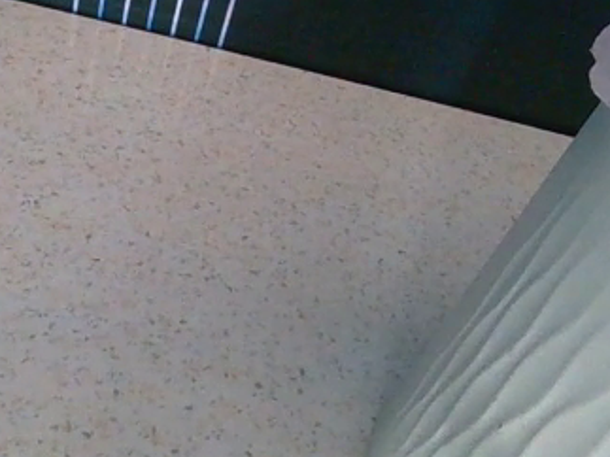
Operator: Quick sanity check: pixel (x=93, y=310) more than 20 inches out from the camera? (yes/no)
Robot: No
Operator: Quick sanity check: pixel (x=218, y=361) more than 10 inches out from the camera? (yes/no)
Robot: Yes
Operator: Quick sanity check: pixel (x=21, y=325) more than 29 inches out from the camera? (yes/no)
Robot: No
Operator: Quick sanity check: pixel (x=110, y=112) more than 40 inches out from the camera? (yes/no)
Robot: No
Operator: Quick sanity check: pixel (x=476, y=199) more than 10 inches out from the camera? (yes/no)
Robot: Yes
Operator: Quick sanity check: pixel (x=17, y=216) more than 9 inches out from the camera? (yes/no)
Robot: Yes
